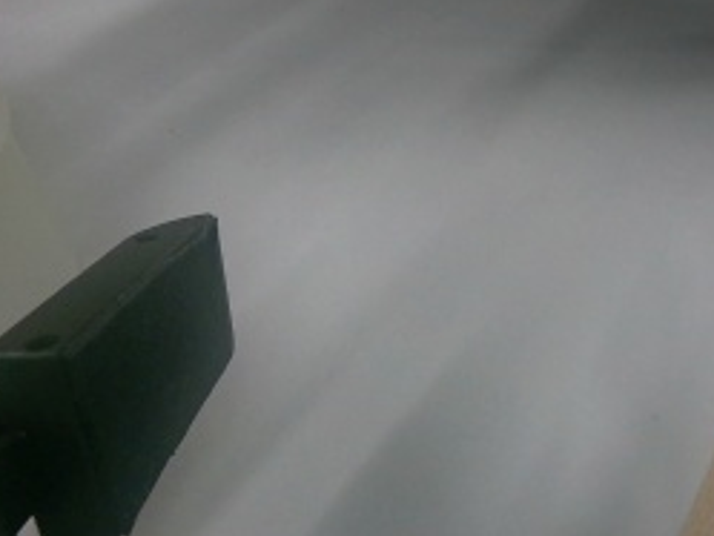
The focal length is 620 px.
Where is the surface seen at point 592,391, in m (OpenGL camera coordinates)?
(0.051, -0.027, -0.130)

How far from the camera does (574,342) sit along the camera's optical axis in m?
0.14

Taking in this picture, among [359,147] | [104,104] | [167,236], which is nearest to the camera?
[167,236]

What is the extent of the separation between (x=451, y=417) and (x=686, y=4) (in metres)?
0.19

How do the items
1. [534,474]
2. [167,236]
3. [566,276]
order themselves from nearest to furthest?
[167,236]
[534,474]
[566,276]

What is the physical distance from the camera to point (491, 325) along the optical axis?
14.3 cm

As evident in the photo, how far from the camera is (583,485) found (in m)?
0.12

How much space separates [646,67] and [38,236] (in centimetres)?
18.8

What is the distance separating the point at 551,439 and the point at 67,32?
0.21 meters

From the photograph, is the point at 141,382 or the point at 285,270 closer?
the point at 141,382

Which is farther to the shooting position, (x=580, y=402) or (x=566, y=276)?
(x=566, y=276)

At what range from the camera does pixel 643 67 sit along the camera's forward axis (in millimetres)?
196

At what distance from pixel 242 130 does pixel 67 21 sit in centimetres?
9.5

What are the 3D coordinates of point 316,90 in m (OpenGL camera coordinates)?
(-0.012, 0.057, -0.202)

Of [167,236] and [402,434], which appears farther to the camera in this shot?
[402,434]

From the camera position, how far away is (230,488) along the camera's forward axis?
127 millimetres

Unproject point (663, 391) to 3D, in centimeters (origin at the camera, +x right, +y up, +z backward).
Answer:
(6.7, -2.7, -12.8)

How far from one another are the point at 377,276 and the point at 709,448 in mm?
84

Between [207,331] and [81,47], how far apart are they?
17.2cm

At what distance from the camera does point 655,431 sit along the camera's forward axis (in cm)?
12.3

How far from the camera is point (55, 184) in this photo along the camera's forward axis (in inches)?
7.32

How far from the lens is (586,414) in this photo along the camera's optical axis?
5.02 inches

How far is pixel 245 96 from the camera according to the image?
20.4cm
